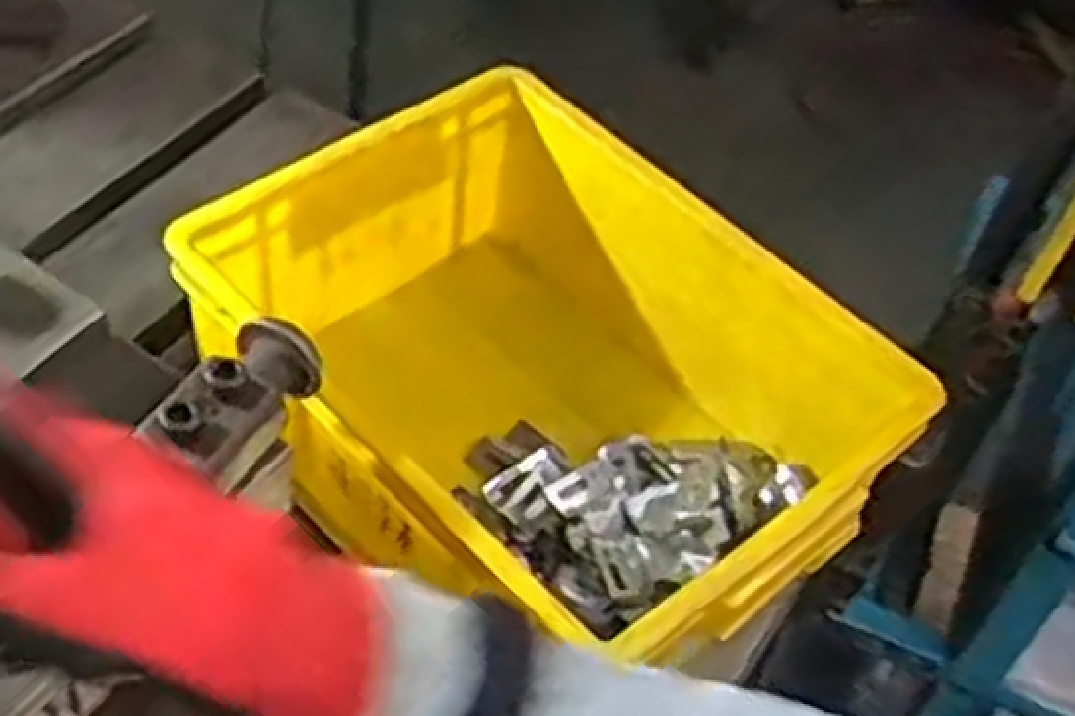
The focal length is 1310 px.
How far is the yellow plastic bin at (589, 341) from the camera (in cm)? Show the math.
Edges: (243, 184), (789, 589)
True size ≈ 38.0 cm
Size in pixels = √((789 − 243)² + (589 − 184)²) = 680 px
Distance = focal length × true size / size in pixels = 1310 × 38.0 / 680 = 73.2 cm
